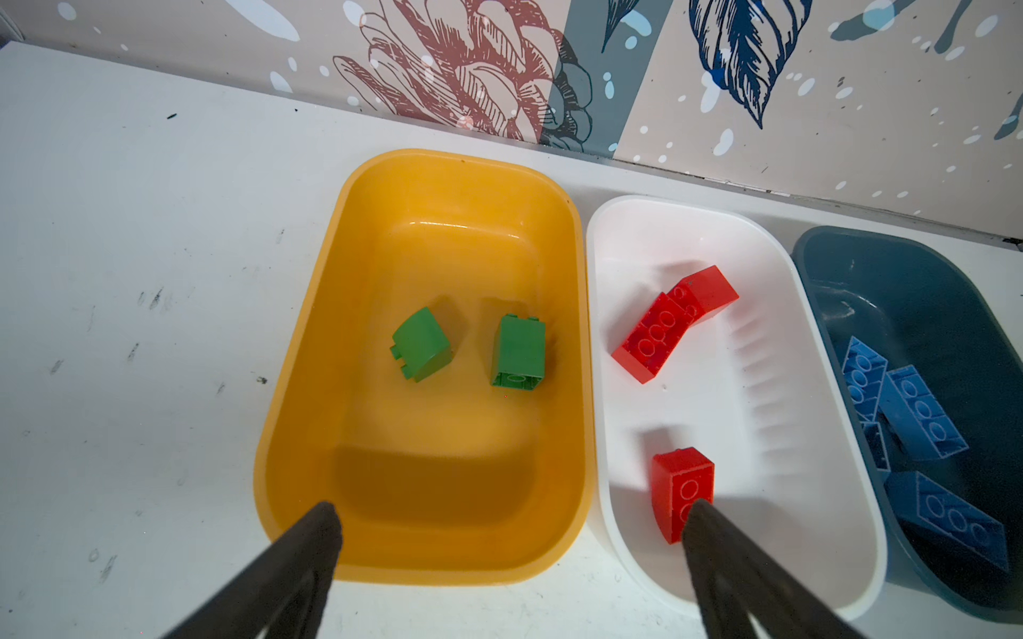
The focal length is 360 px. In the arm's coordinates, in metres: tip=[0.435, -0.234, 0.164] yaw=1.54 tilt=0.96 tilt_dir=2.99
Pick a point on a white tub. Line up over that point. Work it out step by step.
White tub: at (776, 359)
Where the gripper would land: (465, 517)
Error right in the image ~ 0.223 m
Error up in the image ~ 0.095 m
Image right, in the arm's axes = (cos(yaw), sin(yaw)) = (cos(1.54), sin(1.54)) = (0.031, 1.000)
Image up, in the arm's axes = (-sin(yaw), cos(yaw)) = (-1.000, 0.031)
Move = error right * image right + error up * image up = 0.223 * (0.031, 1.000) + 0.095 * (-1.000, 0.031) = (-0.088, 0.226) m
New position = tip + move = (0.435, -0.234) + (-0.088, 0.226) = (0.347, -0.008) m
Length of the move = sqrt((-0.088)**2 + 0.226**2) = 0.243 m
Already lined up (within 0.02 m)? 0.243 >= 0.02, so no
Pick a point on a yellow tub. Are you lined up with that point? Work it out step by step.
Yellow tub: at (304, 386)
Where the gripper would land: (465, 517)
Error right in the image ~ -0.093 m
Error up in the image ~ 0.059 m
Image right, in the arm's axes = (cos(yaw), sin(yaw)) = (cos(1.54), sin(1.54)) = (0.031, 1.000)
Image up, in the arm's axes = (-sin(yaw), cos(yaw)) = (-1.000, 0.031)
Move = error right * image right + error up * image up = -0.093 * (0.031, 1.000) + 0.059 * (-1.000, 0.031) = (-0.062, -0.091) m
New position = tip + move = (0.435, -0.234) + (-0.062, -0.091) = (0.373, -0.325) m
Length of the move = sqrt((-0.062)**2 + (-0.091)**2) = 0.110 m
Lined up (within 0.02 m)? 0.110 >= 0.02, so no
